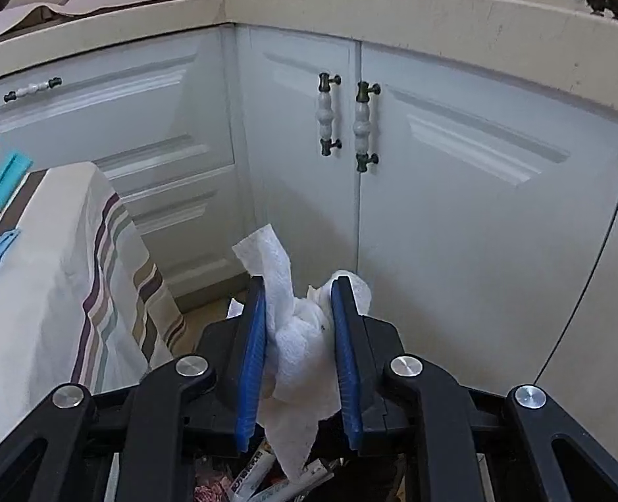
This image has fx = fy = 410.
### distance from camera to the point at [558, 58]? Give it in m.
0.224 metres.

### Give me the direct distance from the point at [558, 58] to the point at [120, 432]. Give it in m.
0.313 metres.

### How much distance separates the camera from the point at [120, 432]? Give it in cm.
6.7 centimetres.

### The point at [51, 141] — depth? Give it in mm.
643 millimetres.

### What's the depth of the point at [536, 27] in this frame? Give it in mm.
225 millimetres.

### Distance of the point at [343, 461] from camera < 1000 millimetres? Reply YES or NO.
YES.

